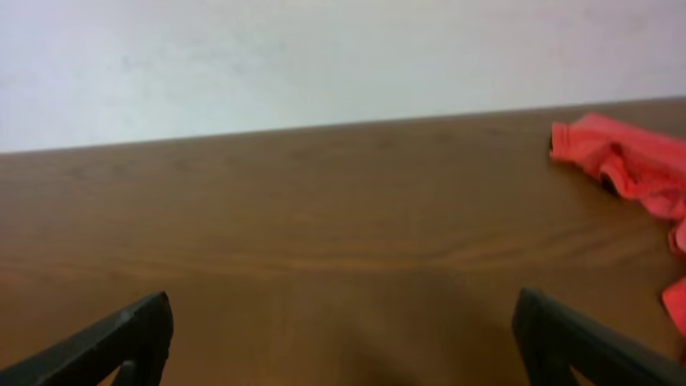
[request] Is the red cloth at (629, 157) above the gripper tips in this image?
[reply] Yep.
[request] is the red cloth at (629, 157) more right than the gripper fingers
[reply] Yep.
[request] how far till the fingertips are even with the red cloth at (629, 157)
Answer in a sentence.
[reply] The approach depth from the fingertips to the red cloth at (629, 157) is about 283 millimeters.
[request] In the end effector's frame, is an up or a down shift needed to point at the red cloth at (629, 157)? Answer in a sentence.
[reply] To aim directly at the red cloth at (629, 157), the end effector must shift, in its own frame, down.
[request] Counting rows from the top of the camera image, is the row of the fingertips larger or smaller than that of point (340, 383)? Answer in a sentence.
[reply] The row number is smaller for the fingertips.
